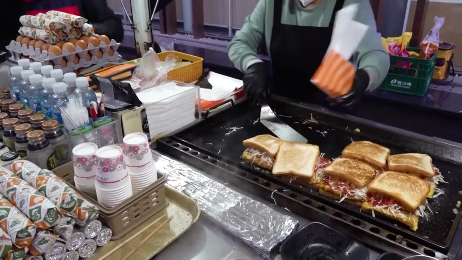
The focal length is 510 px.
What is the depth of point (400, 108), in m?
1.929
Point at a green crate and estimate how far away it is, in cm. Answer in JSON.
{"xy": [410, 75], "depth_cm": 197.6}
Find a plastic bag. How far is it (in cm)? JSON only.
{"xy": [152, 70], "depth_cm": 151.6}
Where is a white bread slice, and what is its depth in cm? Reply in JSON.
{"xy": [401, 188], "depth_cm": 109.1}
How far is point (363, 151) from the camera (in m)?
1.234
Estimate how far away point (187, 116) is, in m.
1.425
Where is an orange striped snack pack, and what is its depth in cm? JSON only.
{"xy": [340, 54], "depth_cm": 131.4}
